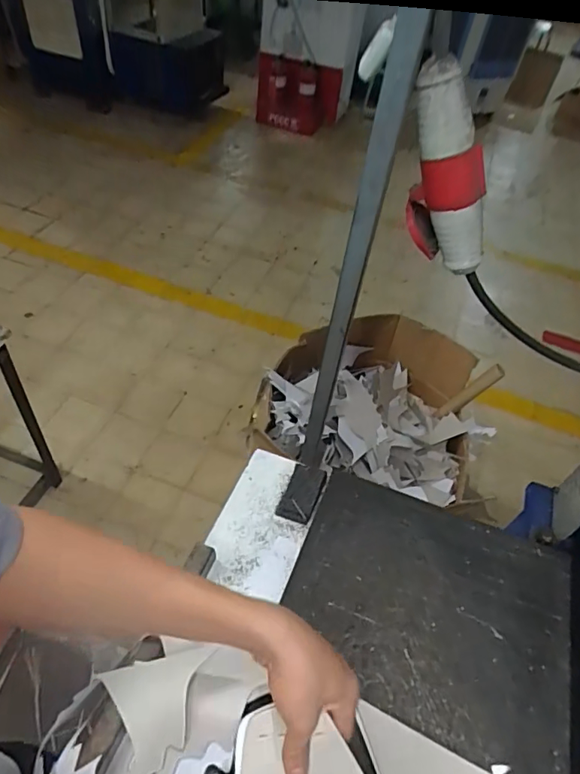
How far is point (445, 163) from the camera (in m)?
0.555
